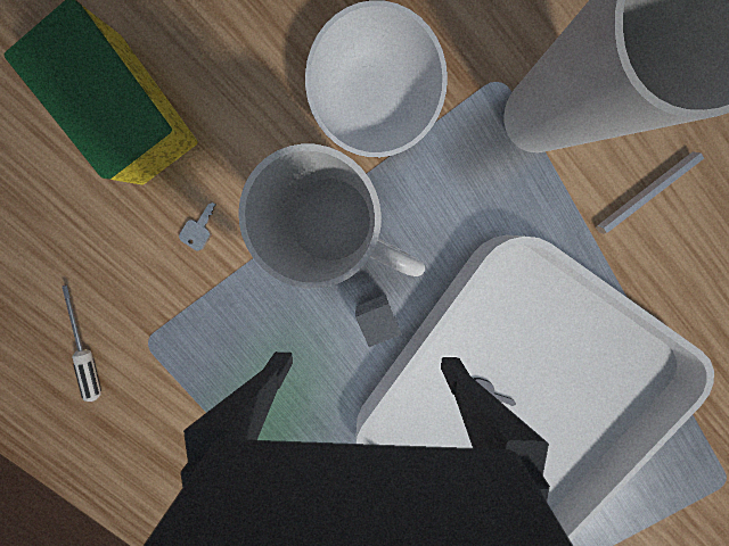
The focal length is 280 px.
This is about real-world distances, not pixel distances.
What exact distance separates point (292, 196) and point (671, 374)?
0.352 m

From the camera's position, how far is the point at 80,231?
220 millimetres

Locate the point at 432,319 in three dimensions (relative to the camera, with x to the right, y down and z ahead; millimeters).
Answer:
(54, 37, 222)

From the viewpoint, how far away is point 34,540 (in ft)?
3.692

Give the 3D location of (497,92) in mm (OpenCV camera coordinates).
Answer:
(97, -132, 204)

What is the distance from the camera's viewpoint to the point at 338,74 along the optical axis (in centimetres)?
19.4

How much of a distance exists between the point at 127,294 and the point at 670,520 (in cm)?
54.7

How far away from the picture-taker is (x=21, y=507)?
1.096 meters

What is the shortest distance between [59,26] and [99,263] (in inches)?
6.05

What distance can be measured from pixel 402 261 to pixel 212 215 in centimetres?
16.1

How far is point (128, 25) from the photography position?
0.639 ft

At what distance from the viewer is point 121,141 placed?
17.6 centimetres

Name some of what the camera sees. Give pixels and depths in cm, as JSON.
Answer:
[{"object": "bowl", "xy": [376, 79], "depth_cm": 19.8}, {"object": "cup", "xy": [605, 83], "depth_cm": 11.7}, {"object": "cube", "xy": [377, 321], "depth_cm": 20.7}, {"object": "mug", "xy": [314, 218], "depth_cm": 21.5}, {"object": "sponge", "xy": [100, 94], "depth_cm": 17.1}, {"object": "key", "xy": [197, 230], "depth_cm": 21.7}]

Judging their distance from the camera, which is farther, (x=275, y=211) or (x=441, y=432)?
(x=441, y=432)

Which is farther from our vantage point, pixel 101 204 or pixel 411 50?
pixel 101 204

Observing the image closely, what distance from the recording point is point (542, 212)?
220 millimetres

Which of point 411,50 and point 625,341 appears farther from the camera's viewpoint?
point 625,341

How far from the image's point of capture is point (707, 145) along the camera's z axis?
0.696ft
